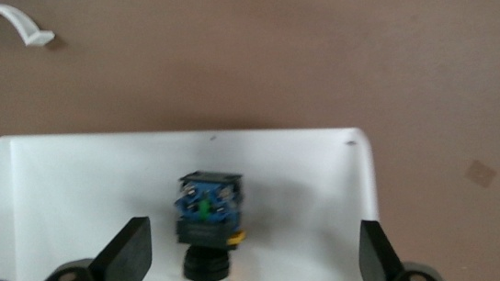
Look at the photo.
### aligned with the drawer at <298, 179> within 3.8 centimetres? True or false?
True.

### how much do i slide the jaws over and up or down so they're lined up on the yellow button at <207, 243>
Give it in cm.
left by 3.5, then down by 3.9

### Would the hand remain short of the drawer at <298, 179> following a 4 centimetres forward move along its axis? True or false?
True.

